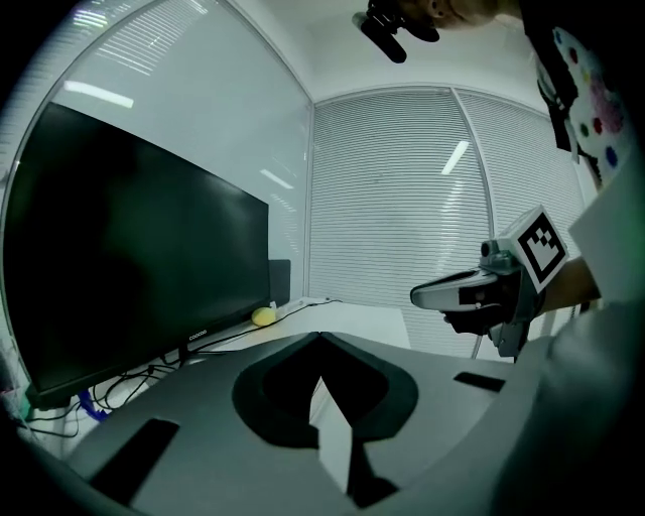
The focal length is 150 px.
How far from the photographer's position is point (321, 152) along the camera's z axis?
3.272 ft

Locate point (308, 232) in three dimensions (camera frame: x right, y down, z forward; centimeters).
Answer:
(-8.2, -17.2, 103.1)

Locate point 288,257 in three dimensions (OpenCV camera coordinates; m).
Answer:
(-0.185, 0.002, 0.864)

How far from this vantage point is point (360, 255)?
90.5 cm

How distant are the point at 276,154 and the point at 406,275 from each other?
97.9cm

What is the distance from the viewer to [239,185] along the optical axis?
0.526m

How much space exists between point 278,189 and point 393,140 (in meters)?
0.810

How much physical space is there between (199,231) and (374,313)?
0.770 m

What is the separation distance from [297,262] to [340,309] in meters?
0.395

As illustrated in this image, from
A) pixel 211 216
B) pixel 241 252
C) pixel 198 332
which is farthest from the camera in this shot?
pixel 241 252

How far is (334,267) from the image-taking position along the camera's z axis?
0.975 m

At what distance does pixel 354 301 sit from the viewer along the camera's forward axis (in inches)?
36.22

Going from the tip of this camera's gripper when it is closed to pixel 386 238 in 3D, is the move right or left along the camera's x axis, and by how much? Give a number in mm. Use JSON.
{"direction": "right", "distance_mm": 375}

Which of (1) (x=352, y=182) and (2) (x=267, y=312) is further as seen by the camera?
(1) (x=352, y=182)

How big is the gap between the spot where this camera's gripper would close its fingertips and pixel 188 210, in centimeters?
33.0

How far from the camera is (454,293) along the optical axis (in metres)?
0.129

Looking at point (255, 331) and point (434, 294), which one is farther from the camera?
point (255, 331)

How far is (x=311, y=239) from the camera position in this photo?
1.038 metres

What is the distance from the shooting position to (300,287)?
3.287 feet

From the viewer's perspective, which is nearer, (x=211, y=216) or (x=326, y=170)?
(x=211, y=216)

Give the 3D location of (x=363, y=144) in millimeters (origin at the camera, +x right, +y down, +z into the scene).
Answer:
(289, -767, 876)

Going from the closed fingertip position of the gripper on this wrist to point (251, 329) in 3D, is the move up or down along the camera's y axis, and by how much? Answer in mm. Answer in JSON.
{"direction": "down", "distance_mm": 209}

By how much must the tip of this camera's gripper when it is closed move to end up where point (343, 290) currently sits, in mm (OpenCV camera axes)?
(134, 161, 839)

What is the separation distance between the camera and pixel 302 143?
3.054ft

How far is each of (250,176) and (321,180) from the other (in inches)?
22.26

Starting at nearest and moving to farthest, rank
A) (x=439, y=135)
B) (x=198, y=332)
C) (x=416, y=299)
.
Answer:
(x=416, y=299) → (x=198, y=332) → (x=439, y=135)

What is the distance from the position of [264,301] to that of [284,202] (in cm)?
55.2
